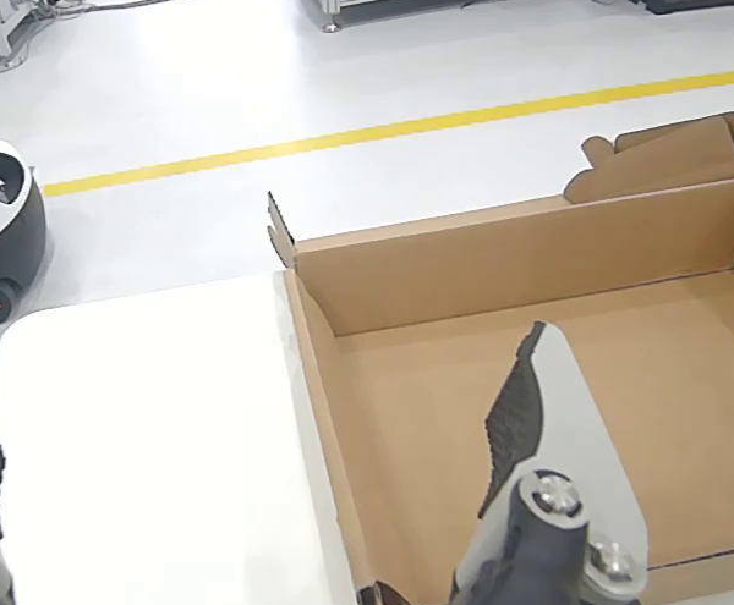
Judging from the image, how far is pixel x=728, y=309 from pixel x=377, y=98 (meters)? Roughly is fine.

2.00 meters

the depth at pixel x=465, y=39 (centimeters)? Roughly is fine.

264 centimeters

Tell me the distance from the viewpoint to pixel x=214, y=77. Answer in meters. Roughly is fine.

2.50 meters

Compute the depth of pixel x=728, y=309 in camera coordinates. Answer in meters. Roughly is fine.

0.44 meters

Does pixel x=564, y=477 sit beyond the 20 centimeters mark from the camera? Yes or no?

No

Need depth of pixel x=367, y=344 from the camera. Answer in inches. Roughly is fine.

16 inches

